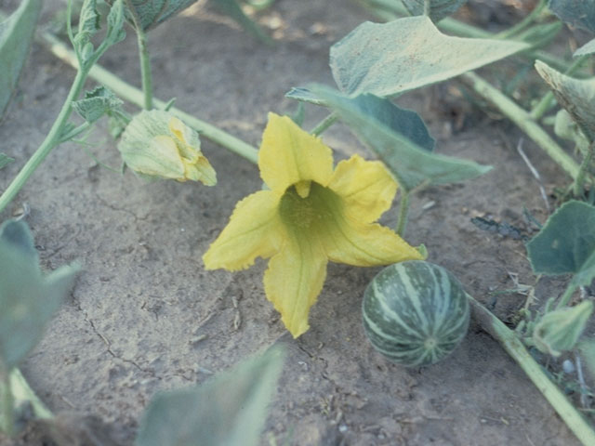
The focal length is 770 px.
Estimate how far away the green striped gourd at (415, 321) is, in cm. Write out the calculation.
Edges: (361, 314), (470, 314)
True size ~ 5.8 cm
Apparent size = 470 - 361 = 109 px
Depth = focal length * true size / apparent size = 770 * 5.8 / 109 = 41.0 cm
